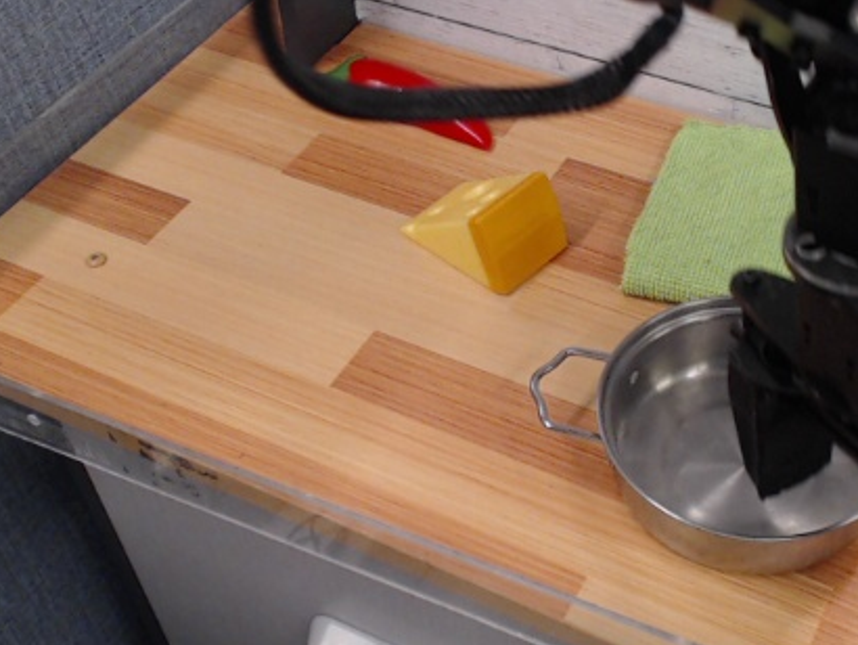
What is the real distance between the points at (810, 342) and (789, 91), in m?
0.069
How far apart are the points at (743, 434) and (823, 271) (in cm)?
9.8
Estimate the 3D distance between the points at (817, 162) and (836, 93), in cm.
1.6
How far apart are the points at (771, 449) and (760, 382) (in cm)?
3.0
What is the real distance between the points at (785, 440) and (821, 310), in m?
0.078
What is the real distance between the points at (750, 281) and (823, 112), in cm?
8.7
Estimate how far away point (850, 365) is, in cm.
30.6
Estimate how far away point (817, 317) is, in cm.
31.0
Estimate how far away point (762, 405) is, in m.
0.358
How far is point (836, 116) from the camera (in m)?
0.274
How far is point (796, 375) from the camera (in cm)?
35.1
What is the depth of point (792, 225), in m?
0.301
